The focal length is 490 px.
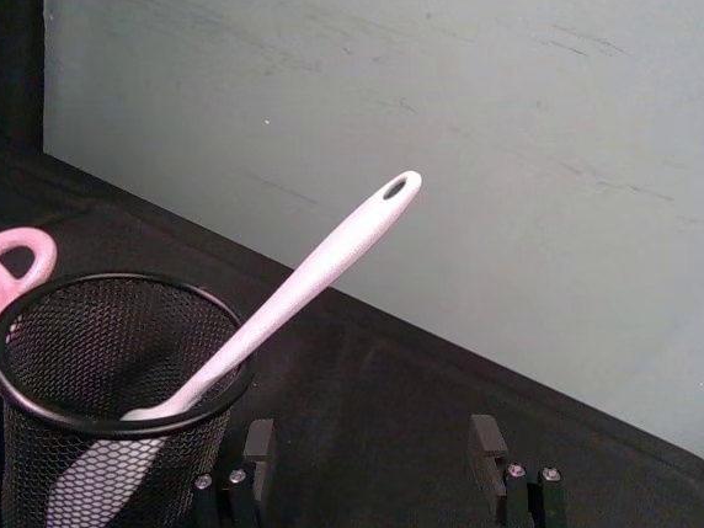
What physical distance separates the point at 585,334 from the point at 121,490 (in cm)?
68.8

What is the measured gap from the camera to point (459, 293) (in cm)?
74.1

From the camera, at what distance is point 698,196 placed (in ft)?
1.96

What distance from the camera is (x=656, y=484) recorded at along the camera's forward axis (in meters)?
0.37

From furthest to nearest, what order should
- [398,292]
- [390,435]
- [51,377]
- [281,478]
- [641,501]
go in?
[398,292], [641,501], [390,435], [281,478], [51,377]

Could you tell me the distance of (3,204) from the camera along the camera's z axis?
0.39 m

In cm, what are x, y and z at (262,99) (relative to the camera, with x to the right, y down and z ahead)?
(-13.1, -24.3, 70.4)

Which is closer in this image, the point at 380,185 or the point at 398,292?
the point at 380,185

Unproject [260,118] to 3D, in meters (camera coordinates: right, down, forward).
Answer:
(-0.137, -0.218, 0.717)

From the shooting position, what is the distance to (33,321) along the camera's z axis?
17.5cm

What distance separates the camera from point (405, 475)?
30.1 cm

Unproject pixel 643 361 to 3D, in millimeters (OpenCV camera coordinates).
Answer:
(413, 138, 696)

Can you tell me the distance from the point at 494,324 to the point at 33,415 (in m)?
0.68

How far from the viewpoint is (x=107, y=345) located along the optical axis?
0.686 feet

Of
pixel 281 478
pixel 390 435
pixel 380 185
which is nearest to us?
pixel 281 478

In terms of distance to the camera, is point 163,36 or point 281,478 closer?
point 281,478

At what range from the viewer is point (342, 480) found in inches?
11.15

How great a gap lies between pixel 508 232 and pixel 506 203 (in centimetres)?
4.1

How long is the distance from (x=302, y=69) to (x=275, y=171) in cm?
15.7

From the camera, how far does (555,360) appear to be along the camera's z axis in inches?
29.05

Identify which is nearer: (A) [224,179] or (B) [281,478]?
(B) [281,478]

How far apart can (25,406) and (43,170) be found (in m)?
0.40

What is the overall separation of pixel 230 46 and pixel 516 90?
40.2cm
